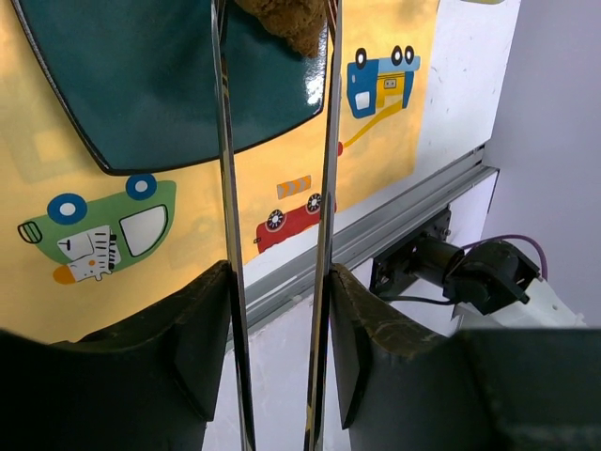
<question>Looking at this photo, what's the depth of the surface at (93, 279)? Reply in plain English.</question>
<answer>The estimated depth of the surface at (93, 279) from the camera is 9.0 inches.</answer>
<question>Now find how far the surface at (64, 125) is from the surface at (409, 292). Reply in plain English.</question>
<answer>In the real scene, the surface at (409, 292) and the surface at (64, 125) are separated by 21.5 inches, point to point.</answer>
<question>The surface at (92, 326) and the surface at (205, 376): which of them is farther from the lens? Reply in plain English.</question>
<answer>In this photo, of the surface at (92, 326) and the surface at (205, 376), the more distant one is the surface at (92, 326).</answer>
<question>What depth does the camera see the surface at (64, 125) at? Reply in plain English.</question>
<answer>Relative to the camera, the surface at (64, 125) sits at a depth of 7.4 inches.</answer>
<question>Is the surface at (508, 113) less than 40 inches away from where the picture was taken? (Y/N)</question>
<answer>Y</answer>
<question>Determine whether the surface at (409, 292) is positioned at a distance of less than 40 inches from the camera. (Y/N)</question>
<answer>Y</answer>
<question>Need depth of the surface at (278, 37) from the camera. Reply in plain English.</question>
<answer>The depth at the surface at (278, 37) is 9.4 inches.</answer>
